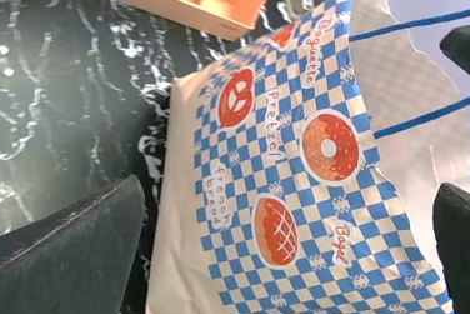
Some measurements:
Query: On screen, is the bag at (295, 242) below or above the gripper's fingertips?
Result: below
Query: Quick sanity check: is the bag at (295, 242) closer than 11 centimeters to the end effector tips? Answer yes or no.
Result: no
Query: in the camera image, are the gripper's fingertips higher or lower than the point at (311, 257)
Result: higher
